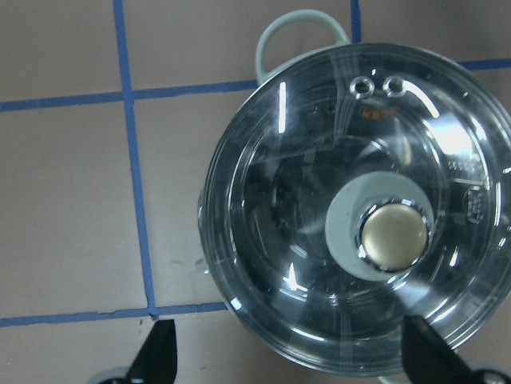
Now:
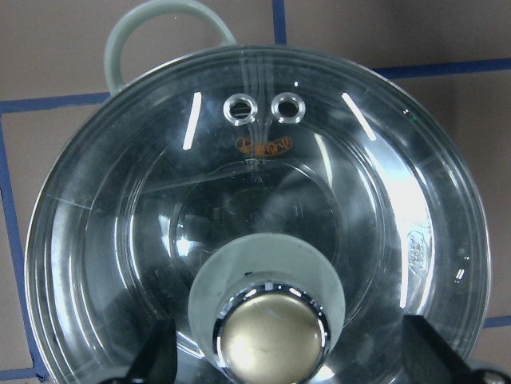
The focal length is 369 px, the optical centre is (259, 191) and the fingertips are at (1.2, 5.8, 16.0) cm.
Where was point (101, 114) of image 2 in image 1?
[261, 90]
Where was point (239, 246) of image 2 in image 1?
[360, 181]
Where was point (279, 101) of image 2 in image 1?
[389, 81]
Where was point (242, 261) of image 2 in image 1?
[363, 190]
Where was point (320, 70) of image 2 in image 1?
[417, 59]
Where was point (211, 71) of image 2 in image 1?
[346, 59]
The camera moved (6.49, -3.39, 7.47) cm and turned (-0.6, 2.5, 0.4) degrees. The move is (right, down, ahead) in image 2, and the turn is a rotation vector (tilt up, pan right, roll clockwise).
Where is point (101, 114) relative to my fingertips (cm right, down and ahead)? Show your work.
In image 1: (261, 90)
Lens distortion: small
Corrected for the turn = (261, 90) rotated by (0.6, -2.5, -0.4) degrees = (244, 86)
Parallax in x = 244 - 101 = 143 px
Pixels from centre = 244 - 259 = -15 px
Depth = (focal length · move right - pixels from centre · move ahead) / parallax = (369 · 6.49 - (-15) · 7.47) / 143 = (2394.81 - (-112.05)) / 143 = 2506.86 / 143 = 17.5 cm
Right of the camera = (x - centre x) · depth / focal length = (101 - 259) · 17.5 / 369 = -7.5 cm
Down from the camera = (y - centre y) · depth / focal length = (114 - 191) · 17.5 / 369 = -3.7 cm
From the fingertips = (right, down, depth) - fingertips = (-7.5, -3.7, 17.5) - (1.2, 5.8, 16.0) = (-8.7, -9.5, 1.5) cm
Between the fingers? no
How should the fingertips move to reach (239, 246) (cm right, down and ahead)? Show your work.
In image 1: (360, 181)
Lens distortion: small
Corrected for the turn = (360, 181) rotated by (0.6, -2.5, -0.4) degrees = (343, 177)
Parallax in x = 343 - 239 = 104 px
Pixels from centre = 343 - 259 = 84 px
Depth = (focal length · move right - pixels from centre · move ahead) / parallax = (369 · 6.49 - 84 · 7.47) / 104 = (2394.81 - 627.48) / 104 = 1767.33 / 104 = 17.0 cm
Right of the camera = (x - centre x) · depth / focal length = (239 - 259) · 17.0 / 369 = -0.9 cm
Down from the camera = (y - centre y) · depth / focal length = (246 - 191) · 17.0 / 369 = 2.5 cm
From the fingertips = (right, down, depth) - fingertips = (-0.9, 2.5, 17.0) - (1.2, 5.8, 16.0) = (-2.1, -3.3, 1.0) cm
Between the fingers? no
